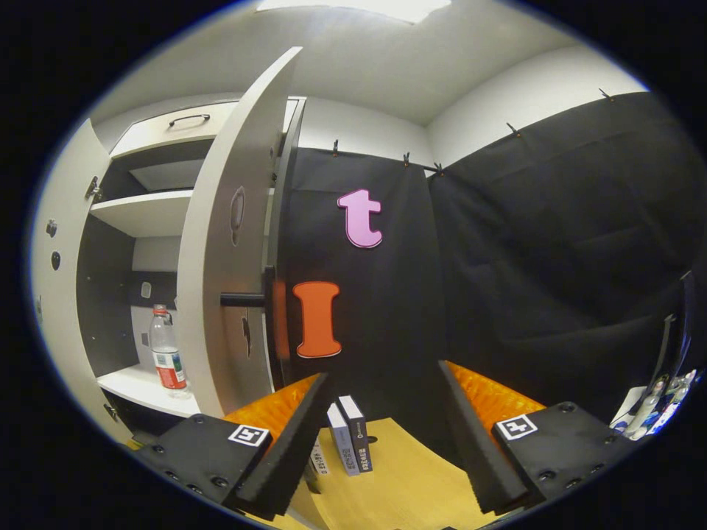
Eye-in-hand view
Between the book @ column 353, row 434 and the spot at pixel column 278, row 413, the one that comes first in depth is the spot at pixel column 278, row 413.
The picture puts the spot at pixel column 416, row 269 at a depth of ninety-seven centimetres.
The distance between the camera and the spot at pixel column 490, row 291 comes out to seventy-nine centimetres.
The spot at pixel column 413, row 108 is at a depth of one hundred sixty-three centimetres.
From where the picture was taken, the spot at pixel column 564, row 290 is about fifty-four centimetres away.
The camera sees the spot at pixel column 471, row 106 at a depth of one hundred twenty-three centimetres.
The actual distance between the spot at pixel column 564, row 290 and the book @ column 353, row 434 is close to eighty-one centimetres.
